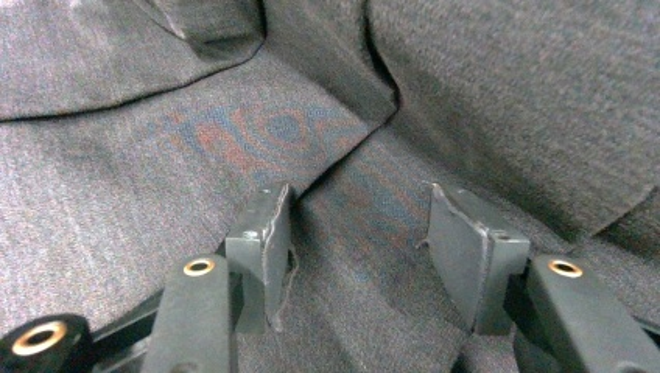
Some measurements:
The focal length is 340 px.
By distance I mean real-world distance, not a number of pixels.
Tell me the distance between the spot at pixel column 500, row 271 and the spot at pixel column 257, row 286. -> My estimate is 2.1in.
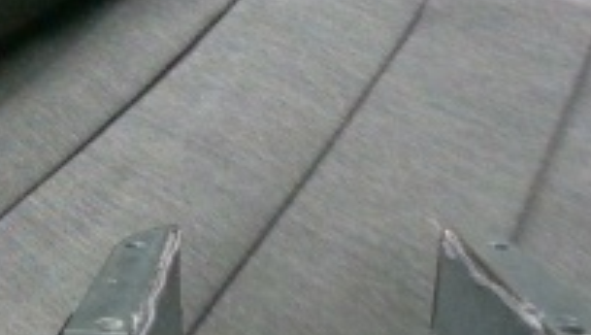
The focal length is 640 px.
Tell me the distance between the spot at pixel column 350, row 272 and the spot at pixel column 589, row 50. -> My estimate is 3.7in.
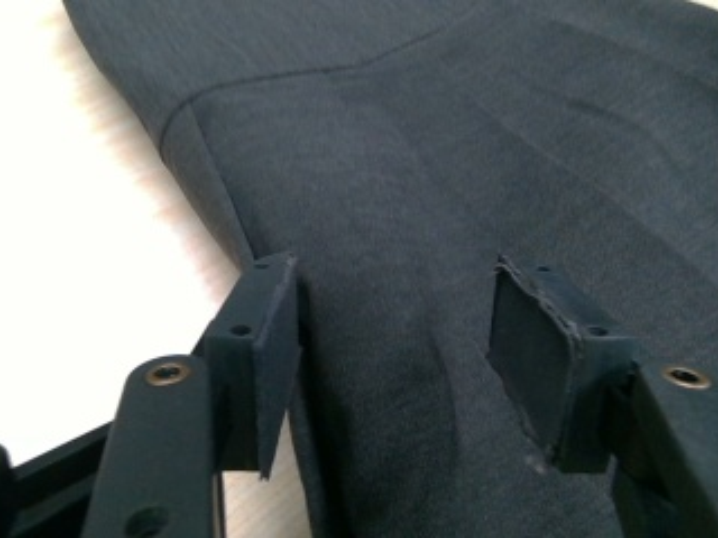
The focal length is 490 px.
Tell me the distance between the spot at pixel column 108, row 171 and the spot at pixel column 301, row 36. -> My estimate is 4.1in.
